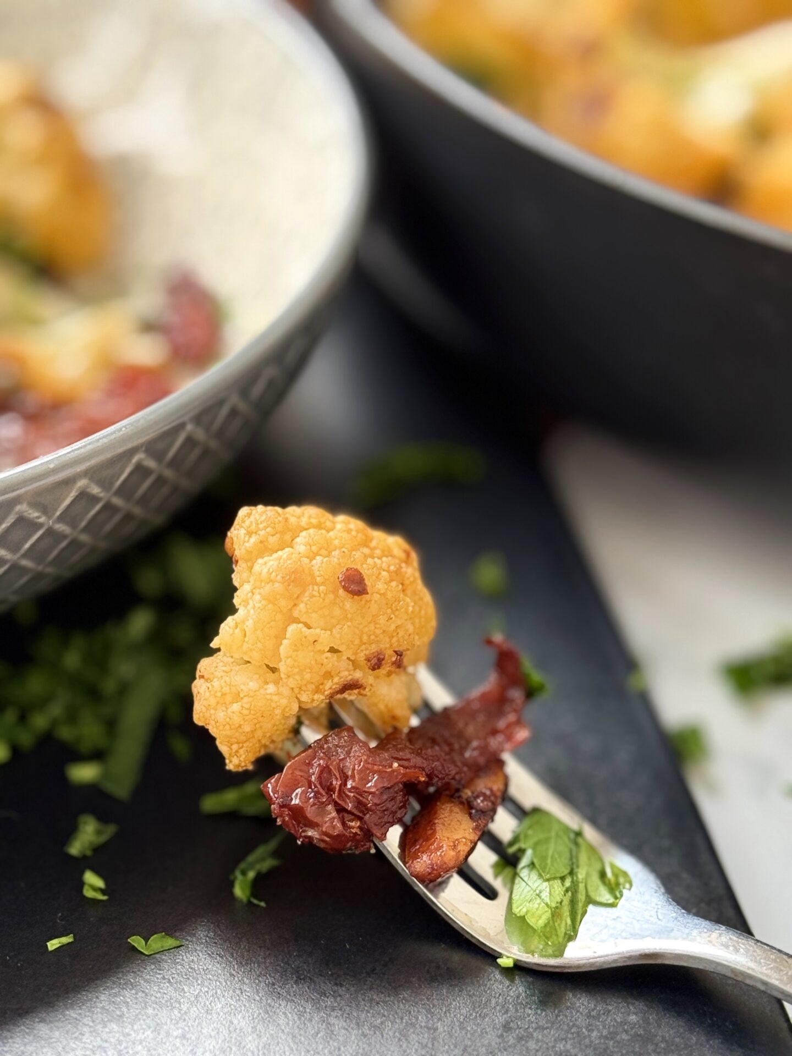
Input: Could you tell me how far apart the cauliflower floret on fork near (x=311, y=628) and the chopped parsley near (x=554, y=884) really are?
Output: approximately 0.058 meters
Input: What's the actual width across the cauliflower floret on fork near (x=311, y=628)?
Output: approximately 0.038 meters
Input: Would you mind estimating how wide the chopped parsley near (x=554, y=884) is?
Output: approximately 0.021 meters
